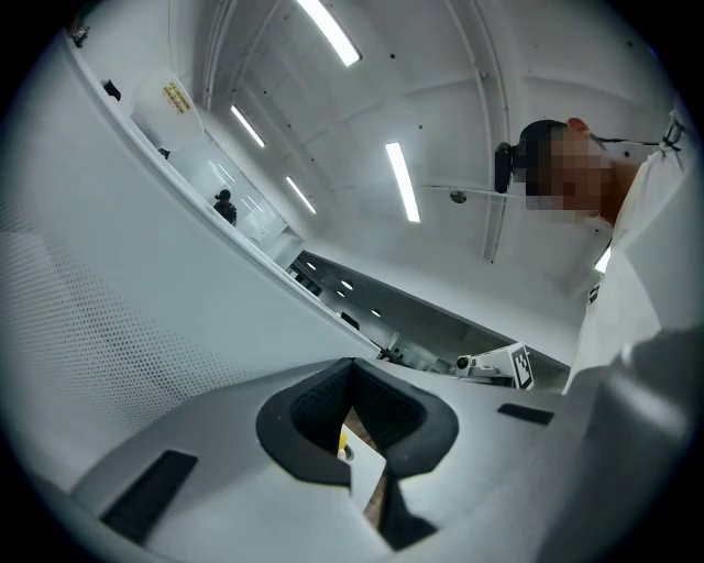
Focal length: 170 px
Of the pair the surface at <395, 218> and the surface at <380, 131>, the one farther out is the surface at <395, 218>.
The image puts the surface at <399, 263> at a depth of 3.62 meters.
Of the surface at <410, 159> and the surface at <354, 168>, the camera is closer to the surface at <410, 159>.
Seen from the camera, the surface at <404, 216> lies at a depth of 3.55 meters.
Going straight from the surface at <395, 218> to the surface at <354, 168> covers 1.49 meters.
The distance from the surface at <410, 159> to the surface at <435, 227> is 1.44 meters.
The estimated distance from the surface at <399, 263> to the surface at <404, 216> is 1.09 meters.
